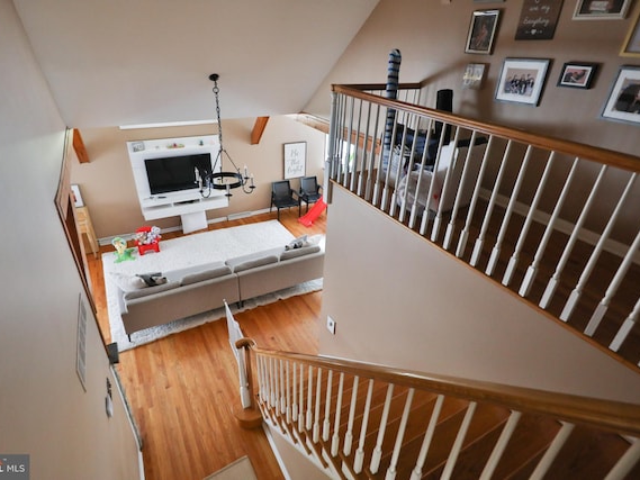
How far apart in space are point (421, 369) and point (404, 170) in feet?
5.32

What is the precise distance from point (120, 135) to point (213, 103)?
9.10 ft

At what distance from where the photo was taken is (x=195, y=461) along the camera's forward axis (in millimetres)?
3433

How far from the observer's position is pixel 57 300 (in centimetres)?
178

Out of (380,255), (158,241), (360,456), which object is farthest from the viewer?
(158,241)

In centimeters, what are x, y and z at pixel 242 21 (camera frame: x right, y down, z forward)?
(-82, -229, 363)

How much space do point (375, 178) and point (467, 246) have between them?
1.26 meters

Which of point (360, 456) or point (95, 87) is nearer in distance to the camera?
point (360, 456)

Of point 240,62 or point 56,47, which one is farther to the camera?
point 240,62

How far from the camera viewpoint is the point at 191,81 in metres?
4.41

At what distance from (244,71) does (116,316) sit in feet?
13.6

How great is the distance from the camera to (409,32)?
144 inches

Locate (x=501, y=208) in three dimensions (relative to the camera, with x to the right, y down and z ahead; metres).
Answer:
(1.56, -0.27, 3.05)

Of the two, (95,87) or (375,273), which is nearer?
(375,273)

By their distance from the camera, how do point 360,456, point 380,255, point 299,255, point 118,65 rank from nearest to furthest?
point 360,456, point 380,255, point 118,65, point 299,255

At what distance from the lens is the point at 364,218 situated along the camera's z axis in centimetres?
301

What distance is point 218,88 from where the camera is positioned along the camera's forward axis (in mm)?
4698

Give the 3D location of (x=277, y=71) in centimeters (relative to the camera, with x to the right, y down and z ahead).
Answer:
(-58, -226, 466)

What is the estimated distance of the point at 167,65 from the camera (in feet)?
13.1

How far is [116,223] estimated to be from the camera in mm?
7320

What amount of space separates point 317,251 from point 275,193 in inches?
127

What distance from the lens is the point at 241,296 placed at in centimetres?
543

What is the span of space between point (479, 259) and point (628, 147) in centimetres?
124
